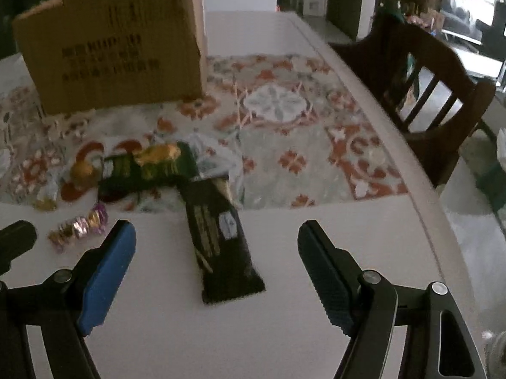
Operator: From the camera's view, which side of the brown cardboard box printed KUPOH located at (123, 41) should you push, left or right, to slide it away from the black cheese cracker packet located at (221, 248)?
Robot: right
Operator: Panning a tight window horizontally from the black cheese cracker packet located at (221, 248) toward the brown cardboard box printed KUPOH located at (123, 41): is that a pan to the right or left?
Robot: left
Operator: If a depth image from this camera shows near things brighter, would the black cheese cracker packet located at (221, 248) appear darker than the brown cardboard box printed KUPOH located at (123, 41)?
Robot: no
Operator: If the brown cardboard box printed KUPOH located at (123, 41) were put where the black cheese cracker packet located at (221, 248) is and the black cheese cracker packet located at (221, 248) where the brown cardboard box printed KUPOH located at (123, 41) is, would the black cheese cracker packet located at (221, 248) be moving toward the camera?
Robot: no
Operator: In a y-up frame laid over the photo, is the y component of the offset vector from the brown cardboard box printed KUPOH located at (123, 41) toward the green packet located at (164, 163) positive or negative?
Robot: negative
